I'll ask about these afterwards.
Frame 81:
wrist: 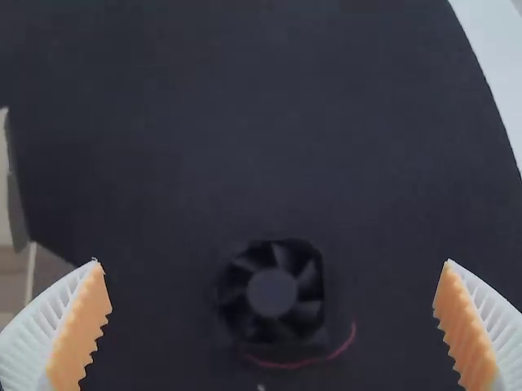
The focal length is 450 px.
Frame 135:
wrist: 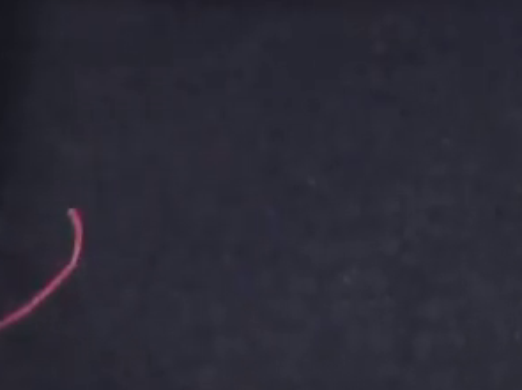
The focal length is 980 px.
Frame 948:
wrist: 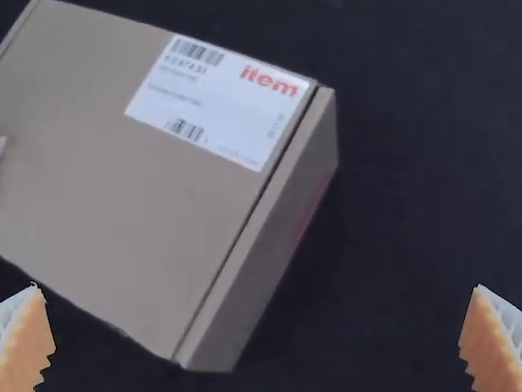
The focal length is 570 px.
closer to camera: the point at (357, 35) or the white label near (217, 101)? white label near (217, 101)
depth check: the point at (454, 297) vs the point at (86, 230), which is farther point at (454, 297)
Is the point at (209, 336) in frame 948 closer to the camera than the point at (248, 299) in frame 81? yes
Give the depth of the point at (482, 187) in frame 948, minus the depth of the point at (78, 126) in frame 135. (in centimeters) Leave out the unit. 11.5
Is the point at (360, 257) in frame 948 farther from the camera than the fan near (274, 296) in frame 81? no
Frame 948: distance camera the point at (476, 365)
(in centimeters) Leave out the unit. 11.8
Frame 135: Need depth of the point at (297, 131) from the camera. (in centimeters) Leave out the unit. 18.7
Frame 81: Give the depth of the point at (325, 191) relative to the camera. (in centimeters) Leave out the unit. 43.4
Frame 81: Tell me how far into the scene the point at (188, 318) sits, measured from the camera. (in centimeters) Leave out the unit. 40.2
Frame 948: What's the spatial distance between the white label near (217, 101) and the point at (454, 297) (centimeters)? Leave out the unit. 16.0
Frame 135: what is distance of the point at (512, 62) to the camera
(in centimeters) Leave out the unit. 18.4
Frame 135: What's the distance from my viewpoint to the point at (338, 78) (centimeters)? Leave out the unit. 18.4
